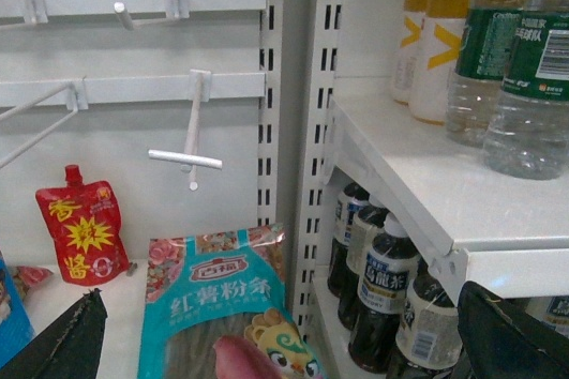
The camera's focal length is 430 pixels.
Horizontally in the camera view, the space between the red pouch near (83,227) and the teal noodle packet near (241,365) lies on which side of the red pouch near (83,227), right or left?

Right

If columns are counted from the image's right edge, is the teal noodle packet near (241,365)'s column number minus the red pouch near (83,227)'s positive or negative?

Negative

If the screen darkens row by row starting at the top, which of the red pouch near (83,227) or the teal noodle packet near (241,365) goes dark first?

The red pouch

